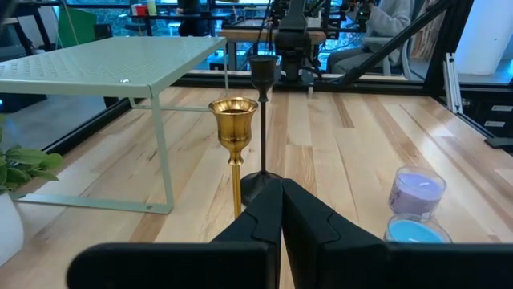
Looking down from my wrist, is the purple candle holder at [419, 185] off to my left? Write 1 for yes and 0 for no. 0
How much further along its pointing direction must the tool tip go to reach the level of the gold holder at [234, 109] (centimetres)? 8.4 cm.
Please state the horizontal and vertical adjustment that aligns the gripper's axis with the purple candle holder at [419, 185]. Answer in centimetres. 17.8 cm to the right / 9.0 cm down.
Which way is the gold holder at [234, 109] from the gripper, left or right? Left.
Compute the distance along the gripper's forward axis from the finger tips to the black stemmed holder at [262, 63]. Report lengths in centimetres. 17.9 cm.
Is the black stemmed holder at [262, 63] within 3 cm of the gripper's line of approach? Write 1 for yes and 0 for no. 0
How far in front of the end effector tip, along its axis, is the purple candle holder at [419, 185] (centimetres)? 17.2 cm.
